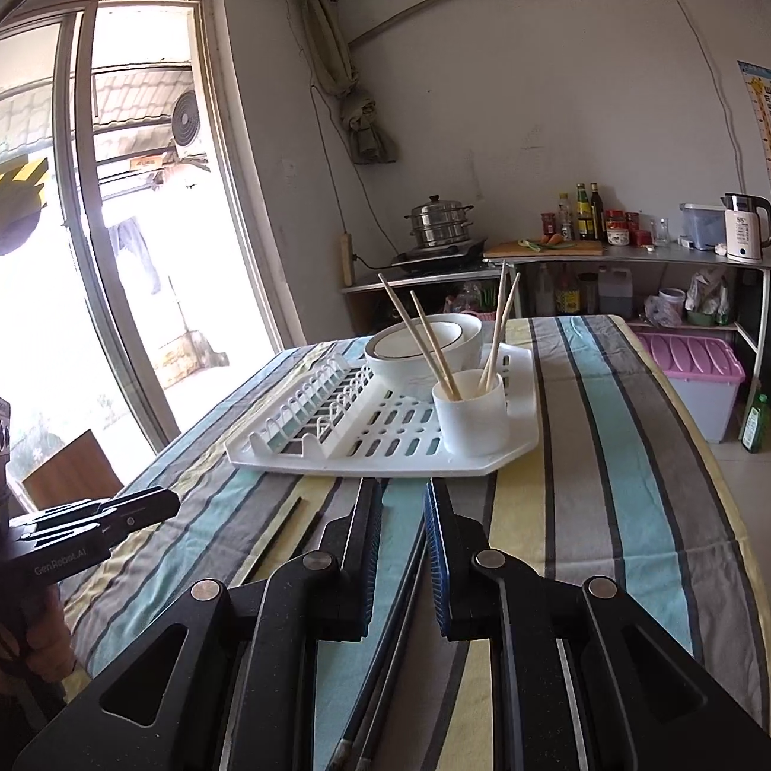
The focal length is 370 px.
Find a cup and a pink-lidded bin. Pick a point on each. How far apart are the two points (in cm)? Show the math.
Cup: at (476, 426), depth ≈ 31.8 cm
Pink-lidded bin: at (703, 370), depth ≈ 96.8 cm
Gap in the image plane ≈ 102.6 cm
Depth gap = 96.8 - 31.8 = 65.0 cm
Total distance = sqrt(gap in the image plane^2 + depth gap^2) = sqrt(102.6^2 + 65.0^2) = 121.5 cm
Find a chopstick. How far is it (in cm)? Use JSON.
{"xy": [446, 370], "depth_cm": 36.2}
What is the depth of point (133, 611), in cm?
23.3
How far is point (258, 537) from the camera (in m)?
0.31
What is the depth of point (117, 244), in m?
1.90
